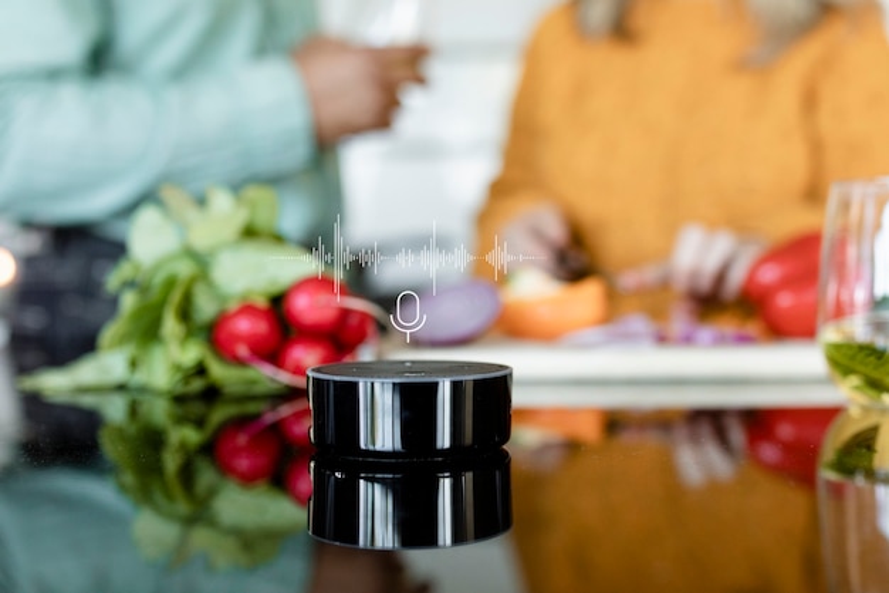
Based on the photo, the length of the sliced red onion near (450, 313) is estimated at 7.5 cm.
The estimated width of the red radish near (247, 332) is 2.8 cm.
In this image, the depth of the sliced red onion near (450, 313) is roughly 104.6 cm.
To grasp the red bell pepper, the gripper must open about 7.9 cm.
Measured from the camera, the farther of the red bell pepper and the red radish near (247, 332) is the red bell pepper.
